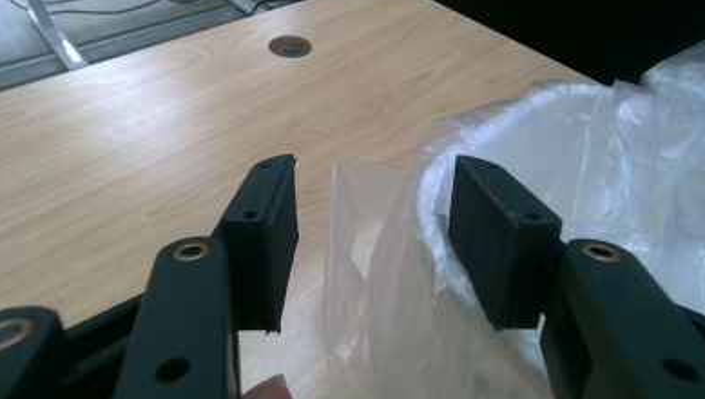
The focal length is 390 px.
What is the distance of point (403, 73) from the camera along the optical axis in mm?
435

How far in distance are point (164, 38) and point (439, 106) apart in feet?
5.046

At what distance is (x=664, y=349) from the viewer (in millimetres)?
50

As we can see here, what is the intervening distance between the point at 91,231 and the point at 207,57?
0.230 m

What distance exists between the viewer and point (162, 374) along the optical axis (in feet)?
0.167

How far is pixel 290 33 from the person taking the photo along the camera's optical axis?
46.7 cm

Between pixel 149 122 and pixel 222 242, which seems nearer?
pixel 222 242

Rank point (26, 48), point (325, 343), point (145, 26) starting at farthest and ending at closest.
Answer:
1. point (145, 26)
2. point (26, 48)
3. point (325, 343)

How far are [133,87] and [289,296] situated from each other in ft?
0.876

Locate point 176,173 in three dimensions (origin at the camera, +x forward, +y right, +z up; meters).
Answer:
(0.310, -0.139, 0.021)

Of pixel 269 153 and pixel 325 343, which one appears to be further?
pixel 269 153

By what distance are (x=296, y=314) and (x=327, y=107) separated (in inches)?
8.31

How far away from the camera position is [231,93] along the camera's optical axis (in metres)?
0.382

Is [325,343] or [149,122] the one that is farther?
[149,122]

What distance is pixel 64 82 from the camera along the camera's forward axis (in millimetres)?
368

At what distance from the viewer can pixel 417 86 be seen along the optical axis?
1.385 feet

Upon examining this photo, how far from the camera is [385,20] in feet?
1.682

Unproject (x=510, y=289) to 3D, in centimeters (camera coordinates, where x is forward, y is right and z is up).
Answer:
(7.6, 3.1, -1.7)

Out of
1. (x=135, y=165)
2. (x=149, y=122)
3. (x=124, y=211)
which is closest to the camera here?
(x=124, y=211)

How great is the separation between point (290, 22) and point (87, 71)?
0.229 metres

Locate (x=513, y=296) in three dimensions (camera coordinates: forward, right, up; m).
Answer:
(0.077, 0.032, -0.019)

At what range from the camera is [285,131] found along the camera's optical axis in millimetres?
354

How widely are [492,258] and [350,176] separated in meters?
0.249
